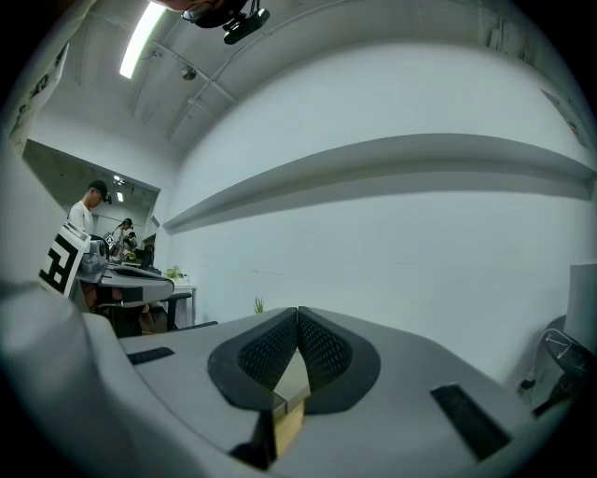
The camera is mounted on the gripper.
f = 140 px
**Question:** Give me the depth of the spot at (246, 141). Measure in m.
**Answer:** 0.876 metres

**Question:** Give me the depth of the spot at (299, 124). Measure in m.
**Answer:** 0.633 metres

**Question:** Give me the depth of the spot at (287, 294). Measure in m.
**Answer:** 0.667 metres

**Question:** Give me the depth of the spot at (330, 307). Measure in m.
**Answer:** 0.555 metres

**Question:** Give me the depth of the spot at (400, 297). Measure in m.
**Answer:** 0.431 metres

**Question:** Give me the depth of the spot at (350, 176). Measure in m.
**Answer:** 0.621 metres

